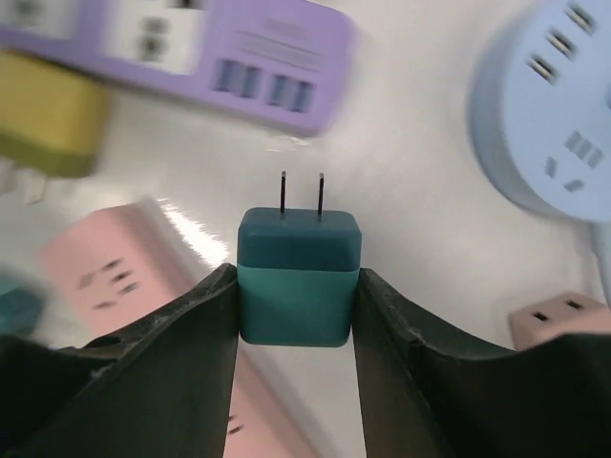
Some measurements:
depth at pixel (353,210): 19.1 centimetres
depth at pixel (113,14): 14.5 centimetres
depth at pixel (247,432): 18.0 centimetres
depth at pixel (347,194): 19.0 centimetres
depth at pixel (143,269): 16.4 centimetres
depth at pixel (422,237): 19.5 centimetres
